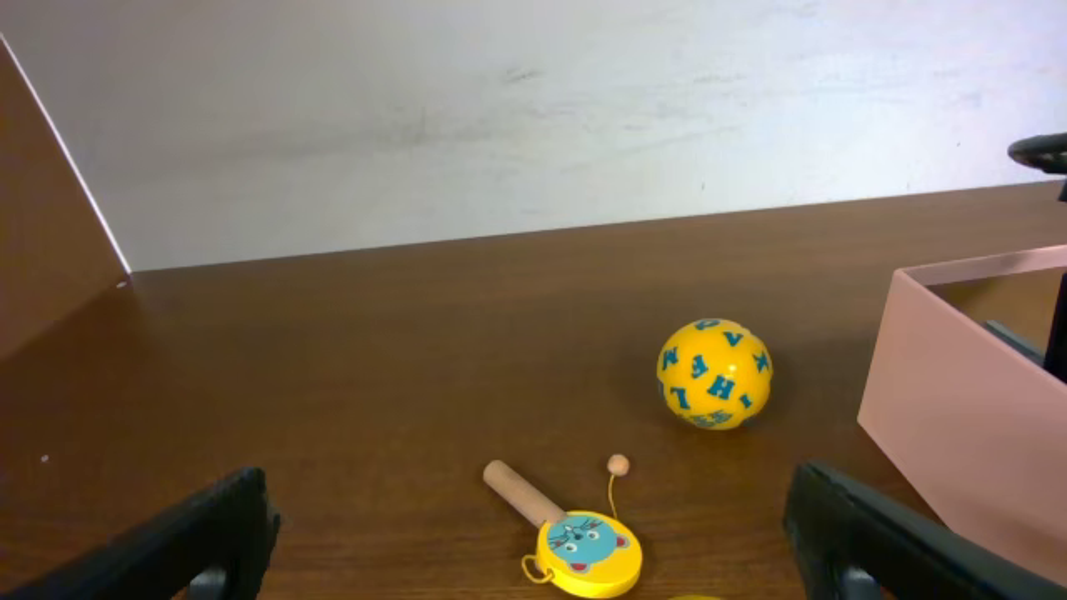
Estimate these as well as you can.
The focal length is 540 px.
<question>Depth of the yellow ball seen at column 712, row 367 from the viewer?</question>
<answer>The yellow ball seen at column 712, row 367 lies at roughly 31 cm from the camera.</answer>
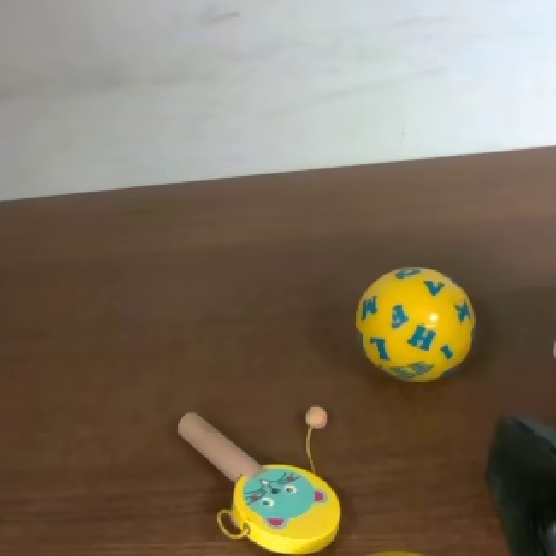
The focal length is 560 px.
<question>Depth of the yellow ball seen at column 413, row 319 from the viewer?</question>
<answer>The yellow ball seen at column 413, row 319 lies at roughly 31 cm from the camera.</answer>
